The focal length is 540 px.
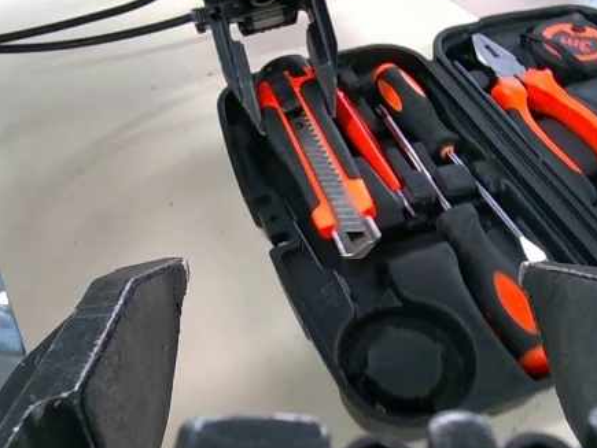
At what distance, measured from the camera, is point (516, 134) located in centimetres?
29.9

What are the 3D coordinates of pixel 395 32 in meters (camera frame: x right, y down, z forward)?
(0.068, -0.133, 0.381)

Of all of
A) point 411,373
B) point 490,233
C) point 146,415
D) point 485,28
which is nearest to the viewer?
point 146,415

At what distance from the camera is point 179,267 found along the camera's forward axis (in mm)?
101

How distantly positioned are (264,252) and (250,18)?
0.129 m

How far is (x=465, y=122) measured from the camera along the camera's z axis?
12.46 inches

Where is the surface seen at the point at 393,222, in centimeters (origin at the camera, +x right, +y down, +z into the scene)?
(4.8, -0.1, 27.0)

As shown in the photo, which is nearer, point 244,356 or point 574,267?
point 574,267

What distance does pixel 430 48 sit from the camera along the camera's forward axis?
37.2 cm

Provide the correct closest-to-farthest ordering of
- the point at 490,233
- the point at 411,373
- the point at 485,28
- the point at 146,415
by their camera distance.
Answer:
the point at 146,415 < the point at 411,373 < the point at 490,233 < the point at 485,28

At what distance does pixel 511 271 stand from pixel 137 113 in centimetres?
25.0

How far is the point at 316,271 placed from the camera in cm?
24.8

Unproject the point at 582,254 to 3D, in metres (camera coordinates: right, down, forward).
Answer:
(0.135, 0.014, 0.250)

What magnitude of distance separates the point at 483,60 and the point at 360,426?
0.807 ft

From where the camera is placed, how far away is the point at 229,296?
0.258 m

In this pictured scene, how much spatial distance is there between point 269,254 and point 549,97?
0.195 metres

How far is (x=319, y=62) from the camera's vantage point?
30.5cm

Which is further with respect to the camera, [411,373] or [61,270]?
[61,270]

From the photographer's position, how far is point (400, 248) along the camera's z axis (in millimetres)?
264

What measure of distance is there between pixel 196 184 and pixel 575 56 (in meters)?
0.246

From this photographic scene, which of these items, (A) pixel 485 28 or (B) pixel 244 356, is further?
(A) pixel 485 28

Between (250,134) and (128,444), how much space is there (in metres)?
0.262

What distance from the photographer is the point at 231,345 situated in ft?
0.785
